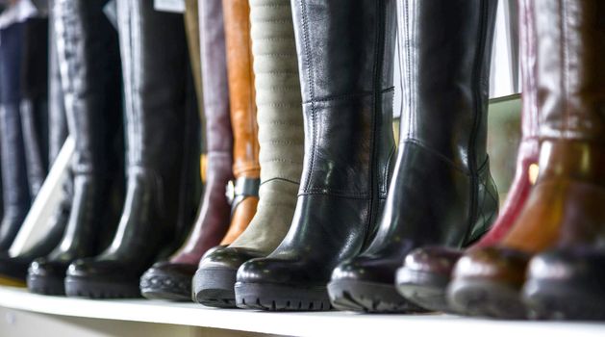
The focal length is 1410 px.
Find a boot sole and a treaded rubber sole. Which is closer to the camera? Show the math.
Boot sole: pixel (281, 298), depth ~ 176.3 cm
Treaded rubber sole: pixel (368, 298), depth ~ 159.5 cm
Depths: 159.5 < 176.3
Answer: treaded rubber sole
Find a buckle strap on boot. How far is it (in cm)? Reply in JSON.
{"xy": [241, 191], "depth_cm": 219.0}
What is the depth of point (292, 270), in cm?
176.7
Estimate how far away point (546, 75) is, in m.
1.472
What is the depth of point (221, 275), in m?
1.883
